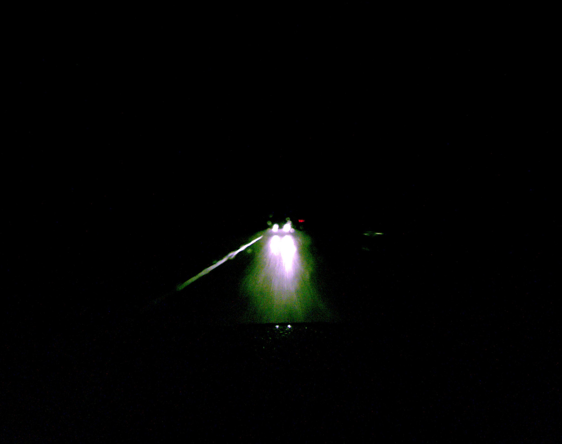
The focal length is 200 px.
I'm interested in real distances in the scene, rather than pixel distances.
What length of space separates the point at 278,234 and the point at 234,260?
1658 cm

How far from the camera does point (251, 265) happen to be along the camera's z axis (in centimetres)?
784

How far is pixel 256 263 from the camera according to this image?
8.26m

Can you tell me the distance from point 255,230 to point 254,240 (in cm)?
1544

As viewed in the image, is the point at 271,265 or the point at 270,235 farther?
the point at 270,235

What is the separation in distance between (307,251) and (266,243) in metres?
5.67

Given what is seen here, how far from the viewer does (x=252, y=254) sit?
1062 cm

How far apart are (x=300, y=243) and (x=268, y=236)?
903cm

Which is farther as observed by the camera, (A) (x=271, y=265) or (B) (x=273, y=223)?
(B) (x=273, y=223)

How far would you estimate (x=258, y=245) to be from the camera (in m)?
14.3

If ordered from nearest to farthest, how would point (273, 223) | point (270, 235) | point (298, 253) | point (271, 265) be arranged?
point (271, 265), point (298, 253), point (270, 235), point (273, 223)

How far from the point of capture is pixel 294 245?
13.6 meters

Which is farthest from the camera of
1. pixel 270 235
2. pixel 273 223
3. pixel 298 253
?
pixel 273 223

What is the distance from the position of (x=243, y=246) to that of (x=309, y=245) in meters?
4.43

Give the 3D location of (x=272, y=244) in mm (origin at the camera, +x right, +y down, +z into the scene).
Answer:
(-780, 1528, 15070)

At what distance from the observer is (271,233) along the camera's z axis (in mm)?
29112

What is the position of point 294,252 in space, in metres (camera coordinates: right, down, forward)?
(0.65, 1.51, 10.50)

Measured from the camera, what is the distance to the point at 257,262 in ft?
27.6

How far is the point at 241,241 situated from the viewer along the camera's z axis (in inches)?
677

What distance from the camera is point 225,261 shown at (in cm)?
854

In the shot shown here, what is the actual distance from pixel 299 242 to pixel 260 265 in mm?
7710

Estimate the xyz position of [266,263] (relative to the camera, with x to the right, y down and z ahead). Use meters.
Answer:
(-0.63, 1.62, 8.08)
